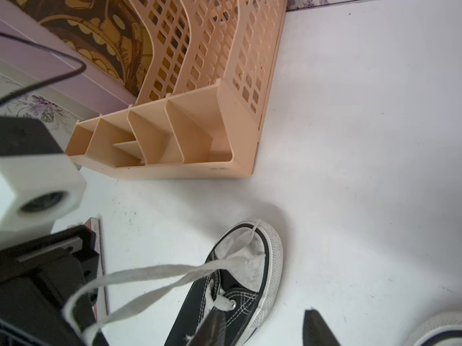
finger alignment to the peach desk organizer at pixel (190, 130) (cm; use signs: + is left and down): (10, -3)
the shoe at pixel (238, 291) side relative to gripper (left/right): left
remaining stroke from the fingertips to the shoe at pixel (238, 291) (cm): 8
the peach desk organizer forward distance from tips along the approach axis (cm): 24
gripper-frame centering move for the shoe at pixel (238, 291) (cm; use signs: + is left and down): (2, 8)
